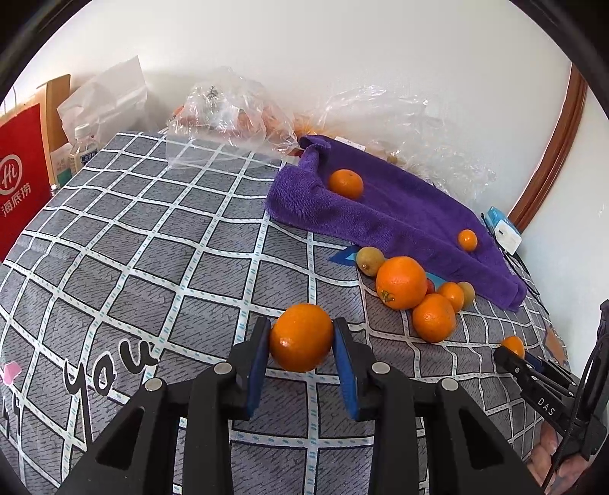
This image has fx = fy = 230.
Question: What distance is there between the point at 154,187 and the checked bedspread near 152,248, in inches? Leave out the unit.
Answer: 3.5

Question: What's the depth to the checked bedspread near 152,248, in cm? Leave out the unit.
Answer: 14.3

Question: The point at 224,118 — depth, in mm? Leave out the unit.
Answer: 268

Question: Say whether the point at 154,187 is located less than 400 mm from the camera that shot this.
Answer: Yes

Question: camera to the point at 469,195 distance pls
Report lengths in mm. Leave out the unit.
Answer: 434

